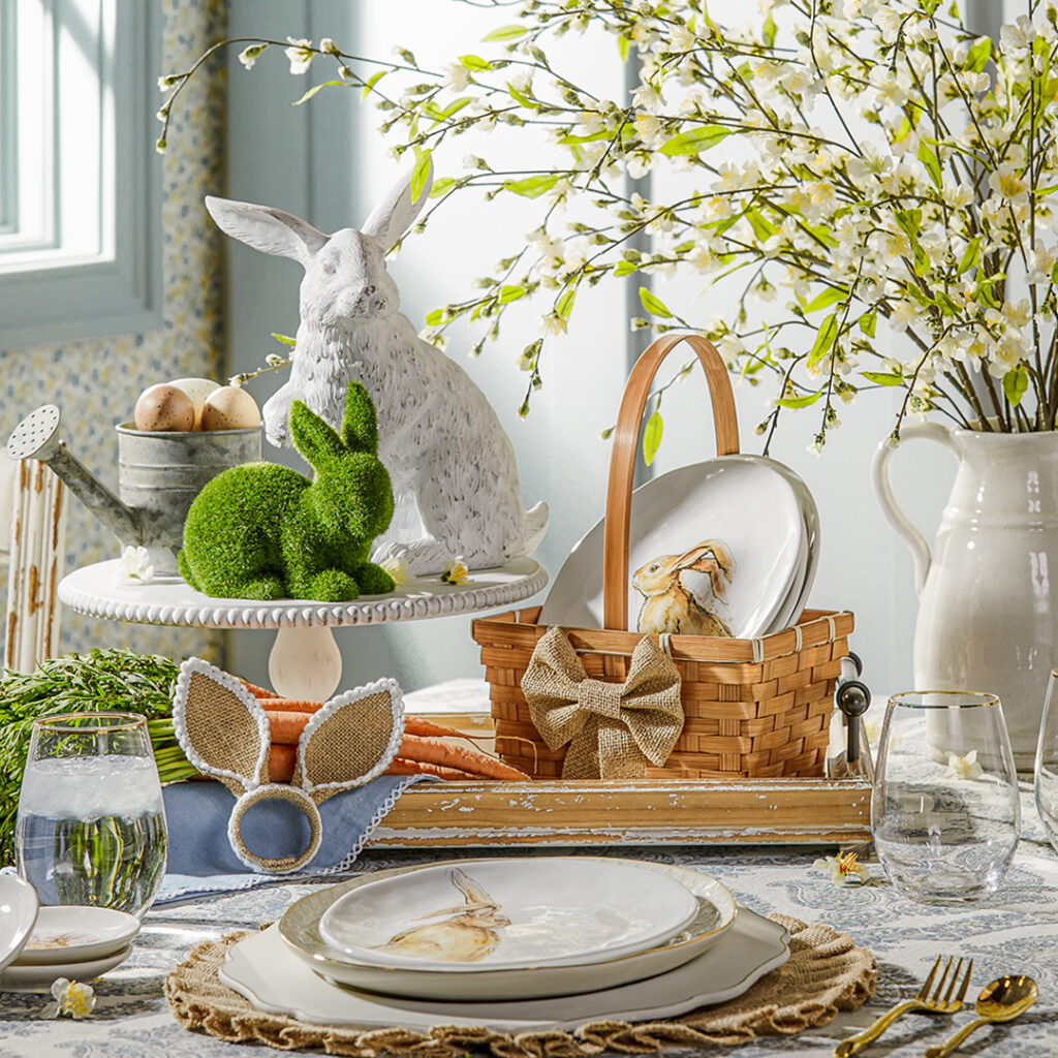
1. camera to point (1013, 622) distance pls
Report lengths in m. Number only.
1.473
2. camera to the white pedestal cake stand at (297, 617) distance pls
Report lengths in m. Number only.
1.494
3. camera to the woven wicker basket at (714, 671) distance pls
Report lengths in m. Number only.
1.375
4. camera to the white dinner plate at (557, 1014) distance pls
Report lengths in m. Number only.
1.062
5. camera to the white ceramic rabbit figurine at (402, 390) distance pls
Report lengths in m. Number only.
1.622
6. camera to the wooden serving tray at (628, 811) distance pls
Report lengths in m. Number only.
1.321
